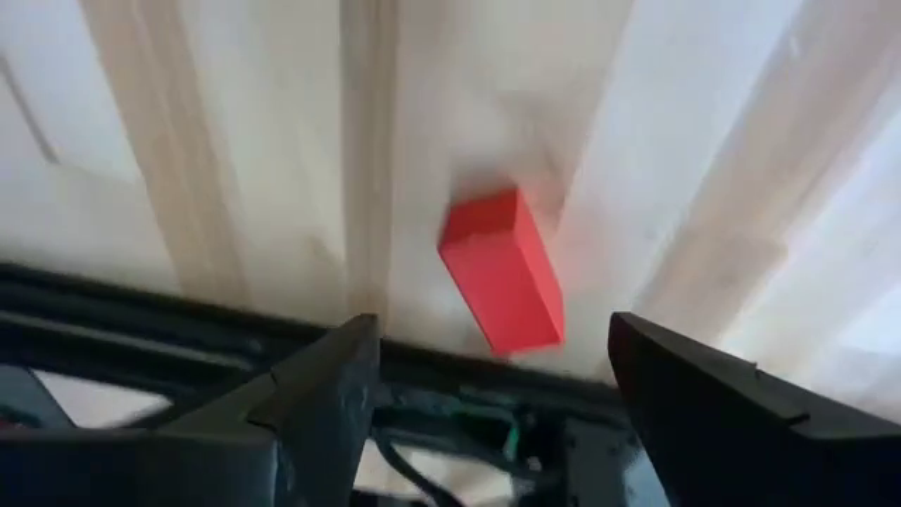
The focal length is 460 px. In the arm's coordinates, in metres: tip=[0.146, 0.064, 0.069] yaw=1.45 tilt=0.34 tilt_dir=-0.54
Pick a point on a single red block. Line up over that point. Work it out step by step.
Single red block: at (503, 271)
Going straight down, the gripper lands at: (515, 175)
Offset right in the image ≈ -0.001 m
Offset up in the image ≈ -0.022 m
Image right, in the arm's axes = (cos(yaw), sin(yaw)) = (cos(1.45), sin(1.45)) = (0.121, 0.993)
Image up, in the arm's axes = (-sin(yaw), cos(yaw)) = (-0.993, 0.121)
Move = offset right · image right + offset up · image up = -0.001 · (0.121, 0.993) + (-0.022) · (-0.993, 0.121) = (0.022, -0.004) m
New position = tip + move = (0.146, 0.064) + (0.022, -0.004) = (0.168, 0.060) m
Distance to move = √(0.022² + (-0.004)²) = 0.022 m
Lined up before the move (within 0.02 m)? 0.022 ≥ 0.02, so no
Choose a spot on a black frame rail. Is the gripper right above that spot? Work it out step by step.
Black frame rail: at (168, 338)
Going straight down, the gripper lands at: (515, 175)
Offset right in the image ≈ -0.175 m
Offset up in the image ≈ -0.103 m
Image right, in the arm's axes = (cos(yaw), sin(yaw)) = (cos(1.45), sin(1.45)) = (0.121, 0.993)
Image up, in the arm's axes = (-sin(yaw), cos(yaw)) = (-0.993, 0.121)
Move = offset right · image right + offset up · image up = -0.175 · (0.121, 0.993) + (-0.103) · (-0.993, 0.121) = (0.081, -0.186) m
New position = tip + move = (0.146, 0.064) + (0.081, -0.186) = (0.227, -0.122) m
Distance to move = √(0.081² + (-0.186)²) = 0.203 m
Lined up (within 0.02 m)? 0.203 ≥ 0.02, so no
